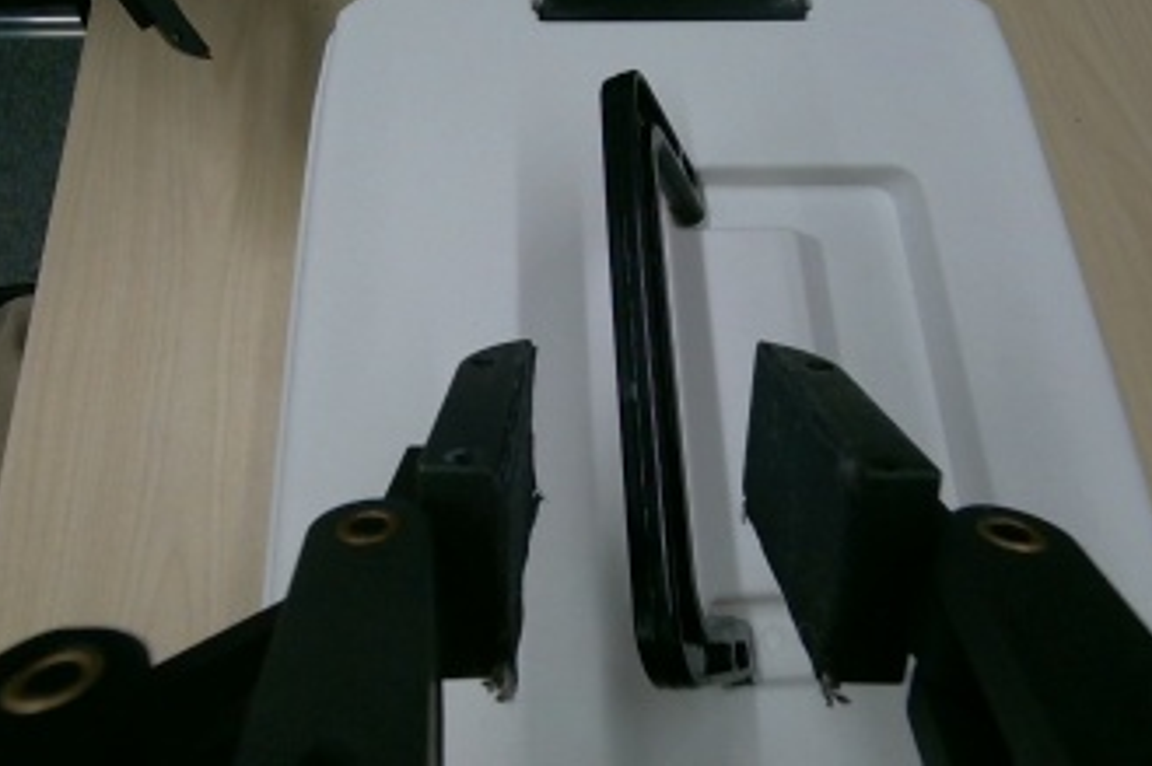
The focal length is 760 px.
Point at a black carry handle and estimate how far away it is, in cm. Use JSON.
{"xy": [695, 645], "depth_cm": 10.9}
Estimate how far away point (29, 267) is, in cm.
102.4
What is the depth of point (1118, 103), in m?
0.368
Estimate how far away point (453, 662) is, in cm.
7.8
